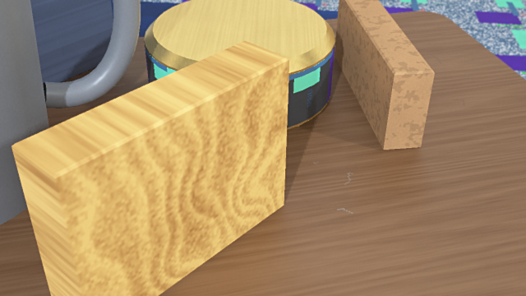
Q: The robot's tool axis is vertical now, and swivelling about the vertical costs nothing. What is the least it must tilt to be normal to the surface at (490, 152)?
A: 0°.
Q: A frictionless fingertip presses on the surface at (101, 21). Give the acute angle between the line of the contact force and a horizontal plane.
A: 0°.
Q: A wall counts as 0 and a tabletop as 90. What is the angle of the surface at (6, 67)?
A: 3°.
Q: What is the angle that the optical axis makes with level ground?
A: 35°.
